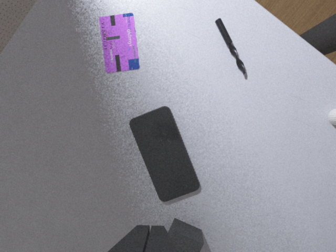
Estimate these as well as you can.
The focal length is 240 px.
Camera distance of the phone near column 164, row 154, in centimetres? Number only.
37.7
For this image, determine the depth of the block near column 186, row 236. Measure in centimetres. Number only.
35.2
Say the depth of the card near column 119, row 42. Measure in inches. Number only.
14.7
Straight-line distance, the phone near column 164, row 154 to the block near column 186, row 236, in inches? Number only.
4.9
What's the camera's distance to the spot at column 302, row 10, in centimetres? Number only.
124.0
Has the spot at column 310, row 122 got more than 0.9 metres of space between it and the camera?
no
